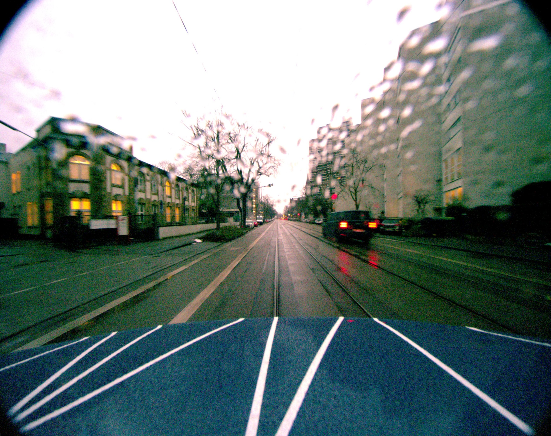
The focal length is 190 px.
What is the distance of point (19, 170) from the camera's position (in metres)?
20.7

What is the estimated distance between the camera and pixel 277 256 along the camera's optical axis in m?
8.84

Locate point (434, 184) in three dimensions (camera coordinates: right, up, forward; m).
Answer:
(19.96, 4.57, 24.50)

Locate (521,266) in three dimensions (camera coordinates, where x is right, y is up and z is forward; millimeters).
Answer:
(8350, -1563, 6606)

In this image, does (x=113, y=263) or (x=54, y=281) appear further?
(x=113, y=263)

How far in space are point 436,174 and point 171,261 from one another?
30379 millimetres

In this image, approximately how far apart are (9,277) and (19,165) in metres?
25.6

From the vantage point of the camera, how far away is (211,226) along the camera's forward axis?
1015 inches

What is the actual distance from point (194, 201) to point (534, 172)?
4097 cm

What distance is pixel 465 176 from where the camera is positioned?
58.5 ft

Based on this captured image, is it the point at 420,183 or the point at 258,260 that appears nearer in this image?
the point at 258,260

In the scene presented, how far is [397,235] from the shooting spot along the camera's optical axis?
16.9m

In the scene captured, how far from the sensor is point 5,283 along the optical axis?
5458 mm

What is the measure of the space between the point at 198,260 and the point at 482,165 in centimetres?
2443

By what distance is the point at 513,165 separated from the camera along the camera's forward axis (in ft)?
53.9

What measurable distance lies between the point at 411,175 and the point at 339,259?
24749 millimetres

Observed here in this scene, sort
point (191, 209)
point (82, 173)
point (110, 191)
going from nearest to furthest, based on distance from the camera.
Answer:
point (82, 173) < point (110, 191) < point (191, 209)

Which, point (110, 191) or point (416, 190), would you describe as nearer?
point (110, 191)

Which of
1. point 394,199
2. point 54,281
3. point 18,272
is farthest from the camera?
point 394,199

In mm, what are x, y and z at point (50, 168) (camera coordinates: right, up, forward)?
(-19231, 4360, 16477)

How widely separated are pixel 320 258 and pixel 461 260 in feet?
17.2

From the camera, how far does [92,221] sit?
1323 cm

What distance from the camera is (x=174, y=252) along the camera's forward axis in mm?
10545
